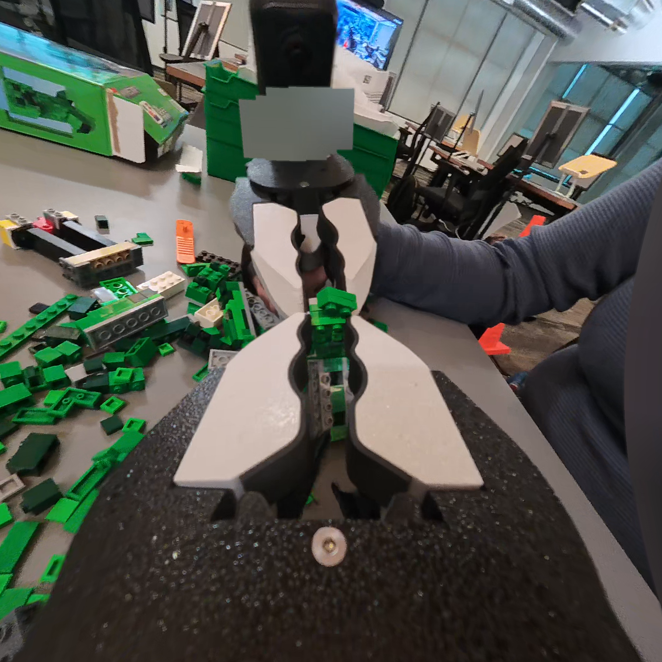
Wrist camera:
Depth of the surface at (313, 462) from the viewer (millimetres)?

165

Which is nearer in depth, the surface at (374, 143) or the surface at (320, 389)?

surface at (320, 389)

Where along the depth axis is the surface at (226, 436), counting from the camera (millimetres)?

71

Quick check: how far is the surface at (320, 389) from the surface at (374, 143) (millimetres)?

441

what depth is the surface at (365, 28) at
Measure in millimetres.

4594

